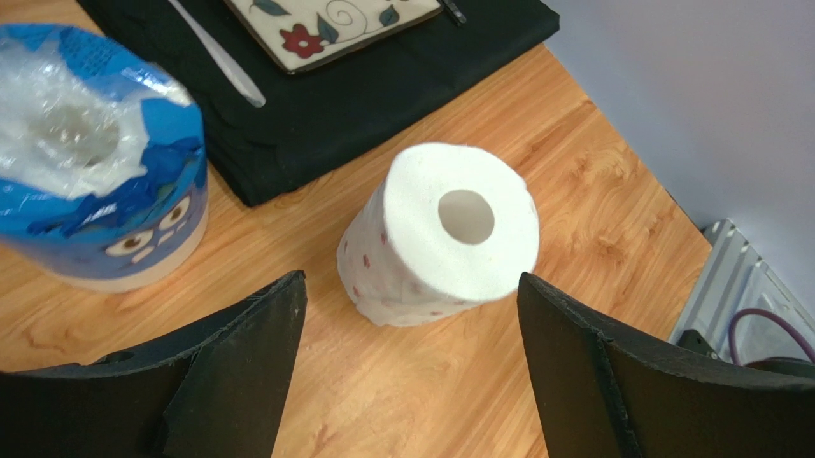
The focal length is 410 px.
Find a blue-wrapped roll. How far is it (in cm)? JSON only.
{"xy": [95, 181], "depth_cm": 17.7}
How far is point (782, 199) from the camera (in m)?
0.507
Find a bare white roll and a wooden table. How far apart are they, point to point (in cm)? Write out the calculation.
Bare white roll: at (440, 234), depth ≈ 24.3 cm
Wooden table: at (593, 239), depth ≈ 45.8 cm
Gap in the image plane ≈ 18.4 cm
Depth gap = 45.8 − 24.3 = 21.5 cm
Total distance = √(gap in the image plane² + depth gap²) = √(18.4² + 21.5²) = 28.3 cm
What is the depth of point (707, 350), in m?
0.461
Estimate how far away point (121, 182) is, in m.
0.179
